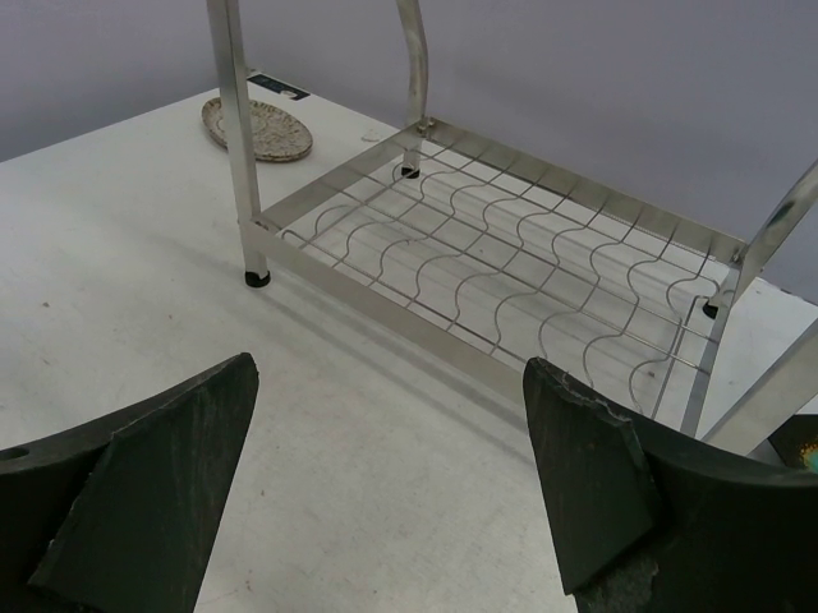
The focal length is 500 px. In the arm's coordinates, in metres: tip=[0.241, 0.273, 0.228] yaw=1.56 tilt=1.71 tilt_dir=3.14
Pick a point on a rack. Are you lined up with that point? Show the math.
Rack: at (499, 258)
Going straight down, the gripper lands at: (369, 603)
Offset right in the picture: about 0.115 m
Offset up in the picture: about 0.330 m
Picture right, in the arm's axes = (cos(yaw), sin(yaw)) = (cos(1.56), sin(1.56)) = (0.011, 1.000)
Picture up, in the arm's axes = (-sin(yaw), cos(yaw)) = (-1.000, 0.011)
Move = offset right * picture right + offset up * picture up = 0.115 * (0.011, 1.000) + 0.330 * (-1.000, 0.011) = (-0.329, 0.119) m
New position = tip + move = (0.241, 0.273) + (-0.329, 0.119) = (-0.088, 0.392) m
Length of the move = sqrt((-0.329)^2 + 0.119^2) = 0.350 m
Lined up (within 0.02 m)? 0.350 >= 0.02, so no
